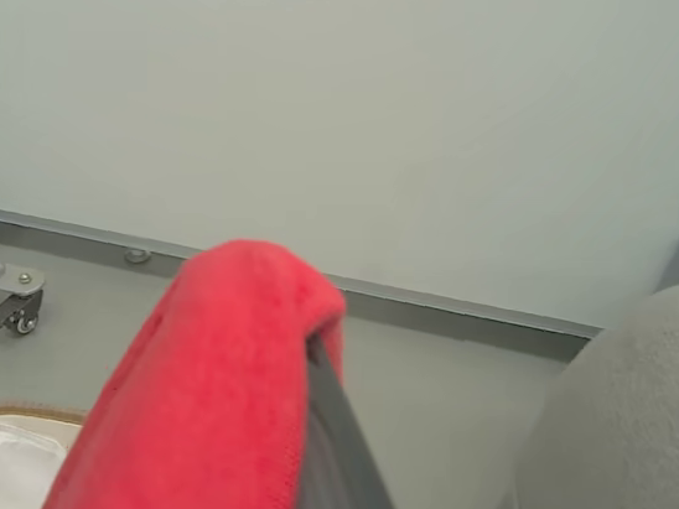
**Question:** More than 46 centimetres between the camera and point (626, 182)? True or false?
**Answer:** true

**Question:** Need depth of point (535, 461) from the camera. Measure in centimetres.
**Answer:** 49.9

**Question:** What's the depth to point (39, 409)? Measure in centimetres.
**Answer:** 47.6

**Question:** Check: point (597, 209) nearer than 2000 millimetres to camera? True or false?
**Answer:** true

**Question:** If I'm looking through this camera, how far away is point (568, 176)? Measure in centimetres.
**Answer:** 67.4

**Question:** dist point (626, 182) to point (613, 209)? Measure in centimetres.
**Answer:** 3.3

